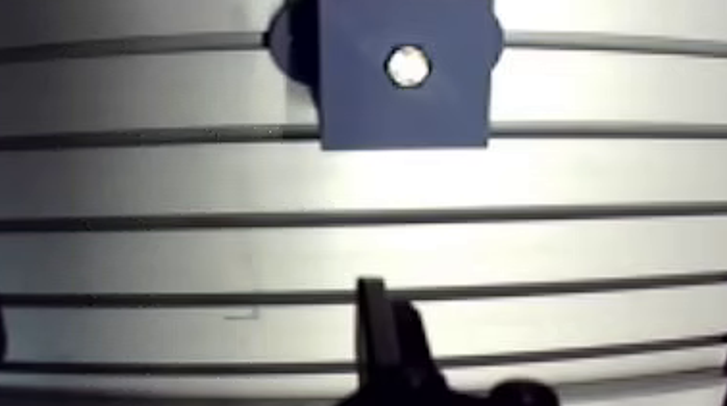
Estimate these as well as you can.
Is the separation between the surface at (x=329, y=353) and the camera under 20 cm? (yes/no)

no

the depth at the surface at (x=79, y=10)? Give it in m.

0.351 m

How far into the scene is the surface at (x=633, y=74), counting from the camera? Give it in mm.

391 mm

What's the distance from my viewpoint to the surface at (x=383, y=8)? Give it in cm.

29.9 cm

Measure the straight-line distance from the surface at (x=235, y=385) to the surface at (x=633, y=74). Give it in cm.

30.3 cm

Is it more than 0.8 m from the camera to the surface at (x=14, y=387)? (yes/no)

no

